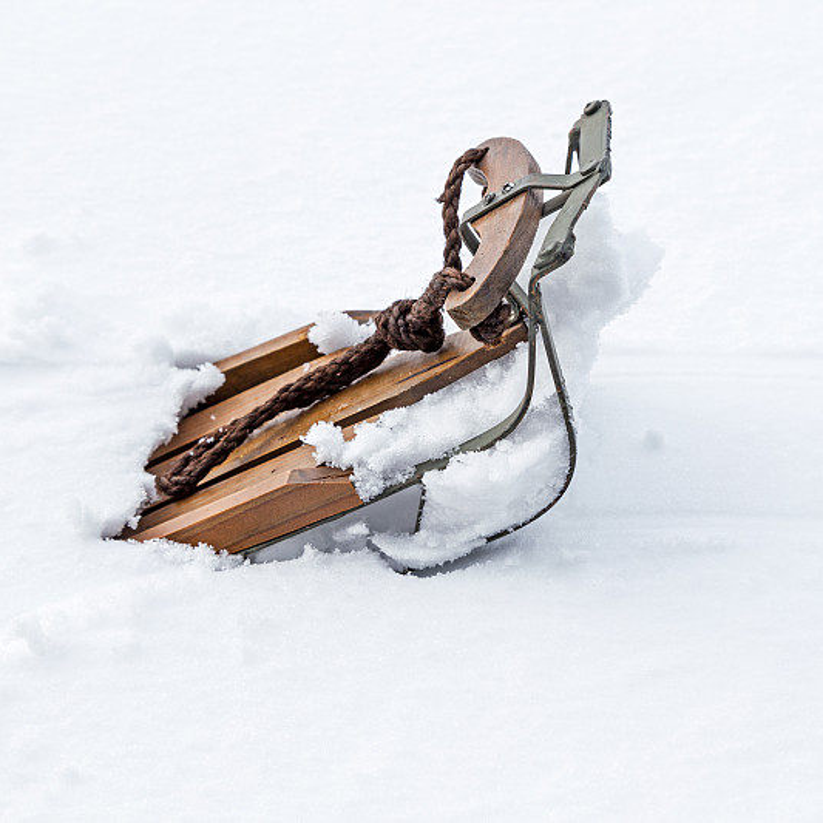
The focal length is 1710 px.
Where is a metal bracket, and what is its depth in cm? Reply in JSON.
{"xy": [567, 184], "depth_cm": 73.5}
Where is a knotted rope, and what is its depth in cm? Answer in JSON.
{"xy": [362, 355], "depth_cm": 80.3}
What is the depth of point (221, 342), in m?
0.88
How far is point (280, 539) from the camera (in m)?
0.78
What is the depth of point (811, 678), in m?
0.74
